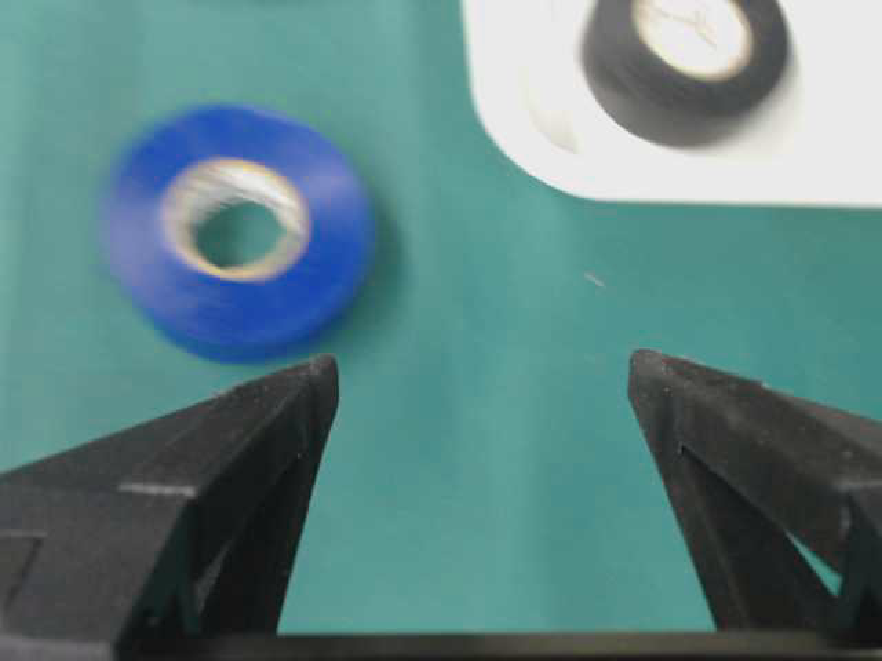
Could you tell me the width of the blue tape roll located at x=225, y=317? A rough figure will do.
7 cm
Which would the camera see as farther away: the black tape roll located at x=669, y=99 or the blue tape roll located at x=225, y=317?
the black tape roll
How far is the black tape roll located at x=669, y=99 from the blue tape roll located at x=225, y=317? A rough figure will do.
15 cm
